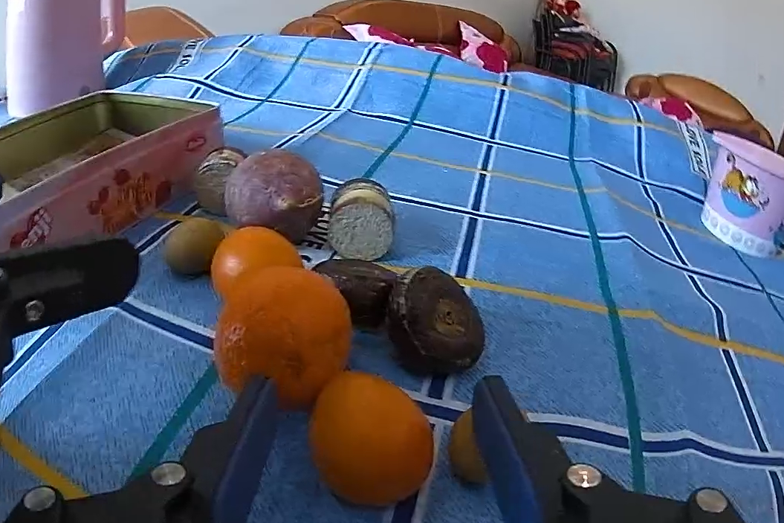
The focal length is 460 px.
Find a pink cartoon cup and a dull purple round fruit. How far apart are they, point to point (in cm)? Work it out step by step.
Pink cartoon cup: pixel (752, 193), depth ~ 27.3 cm
Dull purple round fruit: pixel (273, 189), depth ~ 20.5 cm
Difference in the image plane ~ 35.7 cm
Depth difference = 27.3 - 20.5 = 6.8 cm
Total distance = sqrt(difference in the image plane**2 + depth difference**2) = sqrt(35.7**2 + 6.8**2) = 36.3 cm
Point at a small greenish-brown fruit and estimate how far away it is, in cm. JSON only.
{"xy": [190, 246], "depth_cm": 19.3}
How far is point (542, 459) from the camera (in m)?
0.078
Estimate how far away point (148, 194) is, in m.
0.239
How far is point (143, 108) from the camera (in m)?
0.316
